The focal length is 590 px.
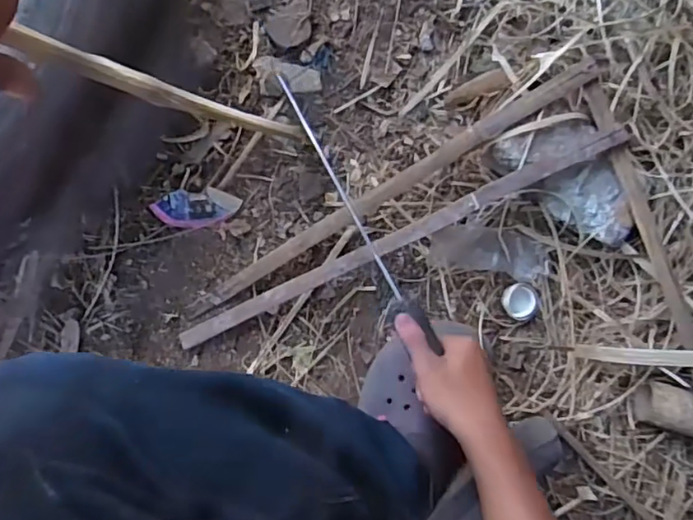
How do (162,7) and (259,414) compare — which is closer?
(259,414)

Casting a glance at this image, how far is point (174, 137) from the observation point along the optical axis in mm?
659

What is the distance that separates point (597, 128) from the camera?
1.908 feet

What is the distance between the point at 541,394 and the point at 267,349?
0.315 metres

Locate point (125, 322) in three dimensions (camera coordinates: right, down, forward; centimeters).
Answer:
(-25.1, 7.0, 66.4)

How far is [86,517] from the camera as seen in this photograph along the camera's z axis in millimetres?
282

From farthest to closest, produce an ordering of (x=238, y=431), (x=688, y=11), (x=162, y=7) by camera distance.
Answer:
(x=688, y=11) → (x=162, y=7) → (x=238, y=431)

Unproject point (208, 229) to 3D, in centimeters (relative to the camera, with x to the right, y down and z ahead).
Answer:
(-15.5, -3.5, 66.0)

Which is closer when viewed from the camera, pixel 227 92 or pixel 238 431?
pixel 238 431

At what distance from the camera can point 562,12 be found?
0.632 metres

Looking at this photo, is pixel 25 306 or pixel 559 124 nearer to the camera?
pixel 559 124

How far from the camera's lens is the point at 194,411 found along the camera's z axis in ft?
1.192

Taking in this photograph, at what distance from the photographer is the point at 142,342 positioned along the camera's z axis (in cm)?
66.4

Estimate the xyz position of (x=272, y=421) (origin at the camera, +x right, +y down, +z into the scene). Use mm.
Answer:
(-54, 117, 425)

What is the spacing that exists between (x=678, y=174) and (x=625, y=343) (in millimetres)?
184

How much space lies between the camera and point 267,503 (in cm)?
40.9

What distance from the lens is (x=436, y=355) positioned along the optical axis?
51.9 cm

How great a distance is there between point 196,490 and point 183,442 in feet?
0.098

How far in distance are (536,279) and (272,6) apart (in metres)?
0.426

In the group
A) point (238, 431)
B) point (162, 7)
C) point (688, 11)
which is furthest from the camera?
point (688, 11)

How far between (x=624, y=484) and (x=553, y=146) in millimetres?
381

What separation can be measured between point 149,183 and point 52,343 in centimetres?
21.3

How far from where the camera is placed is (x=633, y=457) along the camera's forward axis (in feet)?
2.122
